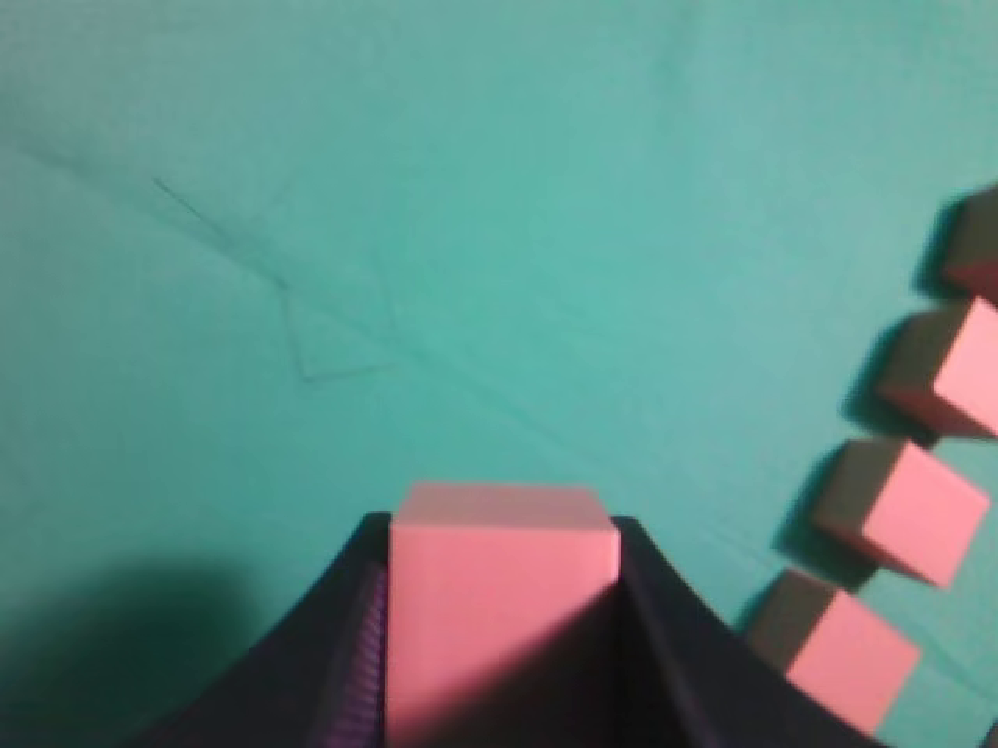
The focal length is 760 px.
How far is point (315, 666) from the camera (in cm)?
7.7
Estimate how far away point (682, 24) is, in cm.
25.5
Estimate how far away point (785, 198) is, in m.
0.254
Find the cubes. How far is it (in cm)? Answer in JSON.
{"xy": [903, 507], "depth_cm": 22.1}
